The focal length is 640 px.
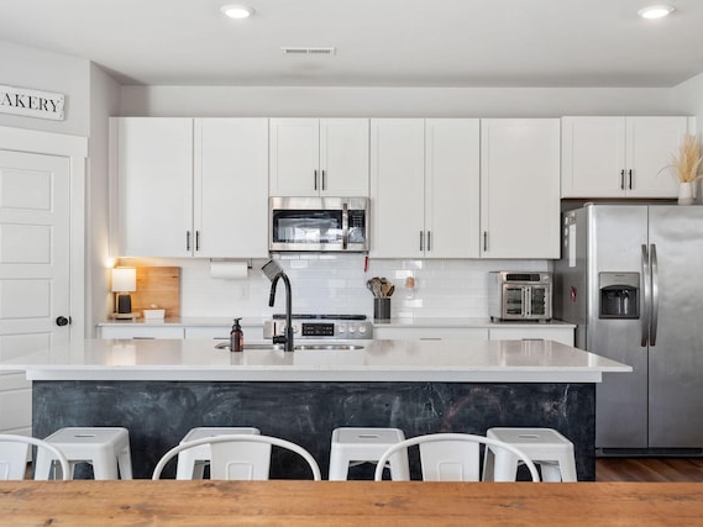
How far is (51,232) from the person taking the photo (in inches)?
166

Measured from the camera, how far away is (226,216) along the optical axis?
4728mm

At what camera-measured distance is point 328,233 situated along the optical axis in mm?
4693

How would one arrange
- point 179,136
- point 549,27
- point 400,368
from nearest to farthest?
point 400,368
point 549,27
point 179,136

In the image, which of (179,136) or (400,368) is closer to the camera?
(400,368)

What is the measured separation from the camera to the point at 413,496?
1502mm

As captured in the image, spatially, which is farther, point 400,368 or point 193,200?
point 193,200

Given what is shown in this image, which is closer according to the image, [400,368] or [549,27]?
[400,368]

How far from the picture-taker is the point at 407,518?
1.37 metres

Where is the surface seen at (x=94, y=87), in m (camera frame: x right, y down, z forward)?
(-1.80, -1.24, 4.45)

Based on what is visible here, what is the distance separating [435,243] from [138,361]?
2658mm

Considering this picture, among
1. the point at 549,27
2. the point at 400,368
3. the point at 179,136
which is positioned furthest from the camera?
the point at 179,136

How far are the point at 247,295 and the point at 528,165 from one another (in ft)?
7.75

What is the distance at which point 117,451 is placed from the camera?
2.45 metres

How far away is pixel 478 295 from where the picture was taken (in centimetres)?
511

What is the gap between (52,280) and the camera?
13.8 ft

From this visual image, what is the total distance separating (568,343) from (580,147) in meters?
1.45

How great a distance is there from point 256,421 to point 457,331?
7.20 ft

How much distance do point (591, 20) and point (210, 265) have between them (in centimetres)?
312

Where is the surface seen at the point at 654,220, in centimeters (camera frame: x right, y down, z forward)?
(201, -29, 430)

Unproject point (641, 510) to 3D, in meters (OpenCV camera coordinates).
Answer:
(0.64, 0.55, 1.43)

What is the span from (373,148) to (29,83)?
236 centimetres

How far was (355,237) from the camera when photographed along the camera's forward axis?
4700 millimetres
